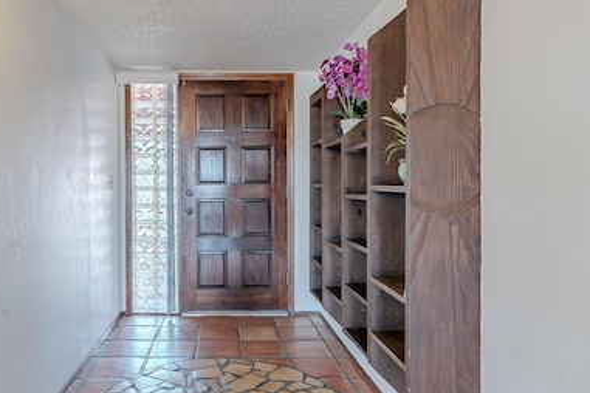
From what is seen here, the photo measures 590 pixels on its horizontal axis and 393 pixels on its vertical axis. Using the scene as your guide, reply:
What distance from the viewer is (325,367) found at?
117 inches

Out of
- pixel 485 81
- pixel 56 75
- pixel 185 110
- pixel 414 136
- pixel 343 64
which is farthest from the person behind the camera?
pixel 185 110

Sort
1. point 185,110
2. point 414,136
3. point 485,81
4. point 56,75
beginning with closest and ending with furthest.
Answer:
point 485,81
point 414,136
point 56,75
point 185,110

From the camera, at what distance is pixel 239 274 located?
4.03m

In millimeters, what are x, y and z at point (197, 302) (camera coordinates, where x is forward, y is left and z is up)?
(3957, 886, -949)

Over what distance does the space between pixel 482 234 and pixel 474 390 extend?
51 centimetres

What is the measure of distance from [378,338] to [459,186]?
972mm

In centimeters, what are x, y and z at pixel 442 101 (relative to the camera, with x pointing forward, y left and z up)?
(170, -50, 34)

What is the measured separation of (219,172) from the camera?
397cm

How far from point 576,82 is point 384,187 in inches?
40.5

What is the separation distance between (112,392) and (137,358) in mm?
506

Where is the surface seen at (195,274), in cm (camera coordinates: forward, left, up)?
(396, 90, -70)

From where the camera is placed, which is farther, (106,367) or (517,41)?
(106,367)

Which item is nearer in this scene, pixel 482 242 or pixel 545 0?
pixel 545 0

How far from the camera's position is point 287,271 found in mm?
4080

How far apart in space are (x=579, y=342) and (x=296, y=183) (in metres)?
2.94

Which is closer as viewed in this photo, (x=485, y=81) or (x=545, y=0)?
(x=545, y=0)

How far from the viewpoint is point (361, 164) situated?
9.52 feet

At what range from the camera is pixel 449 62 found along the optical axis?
5.45ft

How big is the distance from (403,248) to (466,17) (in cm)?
112

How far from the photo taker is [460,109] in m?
1.62

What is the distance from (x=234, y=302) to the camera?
13.2ft

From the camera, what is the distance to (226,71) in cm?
388
